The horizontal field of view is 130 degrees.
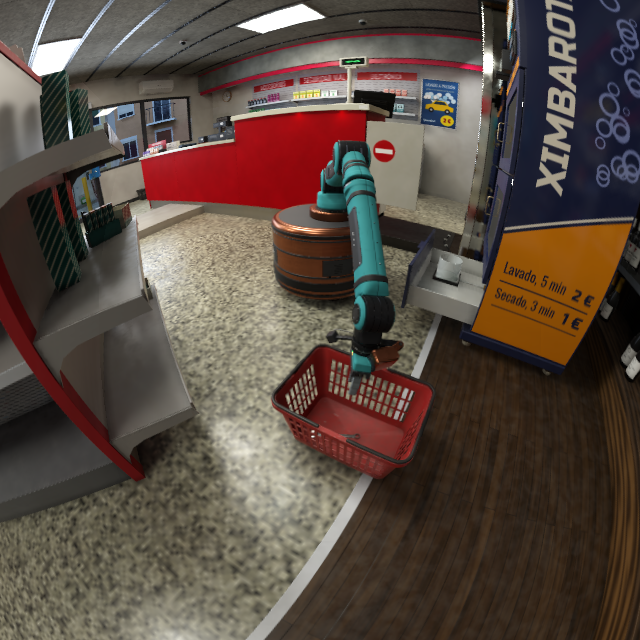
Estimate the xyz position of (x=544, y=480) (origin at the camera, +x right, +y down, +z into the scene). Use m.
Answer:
(0.824, 0.589, 0.681)

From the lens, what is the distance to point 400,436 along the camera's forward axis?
2.981 feet

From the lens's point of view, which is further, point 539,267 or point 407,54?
point 407,54

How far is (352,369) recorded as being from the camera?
2.182 ft

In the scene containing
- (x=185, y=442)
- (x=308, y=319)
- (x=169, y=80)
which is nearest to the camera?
(x=185, y=442)

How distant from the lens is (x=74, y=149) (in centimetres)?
28.0

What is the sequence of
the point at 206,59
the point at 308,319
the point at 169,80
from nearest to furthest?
the point at 308,319 < the point at 206,59 < the point at 169,80

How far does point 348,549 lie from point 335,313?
1.126 m

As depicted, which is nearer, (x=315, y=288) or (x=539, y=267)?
(x=539, y=267)

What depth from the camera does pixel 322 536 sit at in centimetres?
63.9

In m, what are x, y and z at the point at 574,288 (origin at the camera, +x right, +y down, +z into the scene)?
(1.048, -0.130, 0.822)

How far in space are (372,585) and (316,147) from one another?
8.919 feet

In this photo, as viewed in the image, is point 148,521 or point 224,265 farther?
point 224,265

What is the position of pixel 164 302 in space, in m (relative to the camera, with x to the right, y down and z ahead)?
(-0.983, -0.111, 1.595)

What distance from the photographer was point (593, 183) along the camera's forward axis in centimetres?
58.8

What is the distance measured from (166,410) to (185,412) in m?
0.060

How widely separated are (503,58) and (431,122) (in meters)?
3.809

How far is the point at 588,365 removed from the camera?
111.3 cm

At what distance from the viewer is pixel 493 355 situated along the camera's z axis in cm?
122.6

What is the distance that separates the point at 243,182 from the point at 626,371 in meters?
3.467

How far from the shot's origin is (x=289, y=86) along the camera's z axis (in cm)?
436.7

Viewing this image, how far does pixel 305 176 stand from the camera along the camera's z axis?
7.609 ft

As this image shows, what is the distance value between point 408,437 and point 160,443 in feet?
2.835
